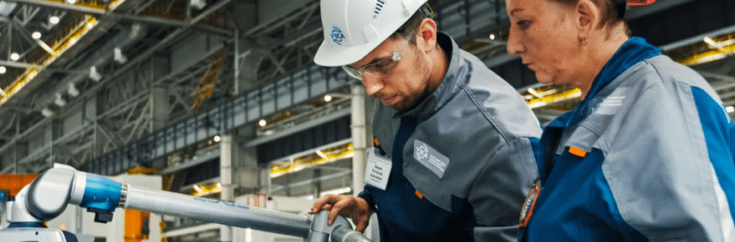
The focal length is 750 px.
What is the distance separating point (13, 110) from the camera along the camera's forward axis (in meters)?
39.4

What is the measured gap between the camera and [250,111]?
2581 centimetres

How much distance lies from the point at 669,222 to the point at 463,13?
17882 mm

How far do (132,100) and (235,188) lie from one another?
831 centimetres

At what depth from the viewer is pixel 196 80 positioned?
32.9 m

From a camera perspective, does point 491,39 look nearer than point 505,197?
No

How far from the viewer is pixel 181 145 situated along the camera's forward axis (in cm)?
2926

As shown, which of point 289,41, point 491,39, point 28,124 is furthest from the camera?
point 28,124

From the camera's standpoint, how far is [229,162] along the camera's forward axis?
91.3ft

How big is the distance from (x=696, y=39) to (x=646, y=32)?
1076 millimetres

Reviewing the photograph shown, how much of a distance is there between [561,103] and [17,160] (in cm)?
3217

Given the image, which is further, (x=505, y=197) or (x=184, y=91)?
(x=184, y=91)

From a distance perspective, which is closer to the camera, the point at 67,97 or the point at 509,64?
the point at 509,64

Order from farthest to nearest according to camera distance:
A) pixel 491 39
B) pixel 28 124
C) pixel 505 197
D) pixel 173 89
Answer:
pixel 28 124 → pixel 173 89 → pixel 491 39 → pixel 505 197

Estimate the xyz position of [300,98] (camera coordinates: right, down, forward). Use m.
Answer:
(-2.11, -0.70, 23.39)

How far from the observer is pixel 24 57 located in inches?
1260

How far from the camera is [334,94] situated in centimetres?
2242

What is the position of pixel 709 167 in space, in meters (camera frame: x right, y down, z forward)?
(0.57, 0.08, 1.26)

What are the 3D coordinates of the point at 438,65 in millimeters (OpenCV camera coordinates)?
(266, -208, 2818)

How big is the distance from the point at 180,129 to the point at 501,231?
28377mm

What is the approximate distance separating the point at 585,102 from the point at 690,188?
0.37 meters

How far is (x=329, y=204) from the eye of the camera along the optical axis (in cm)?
306

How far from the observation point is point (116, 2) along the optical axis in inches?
924
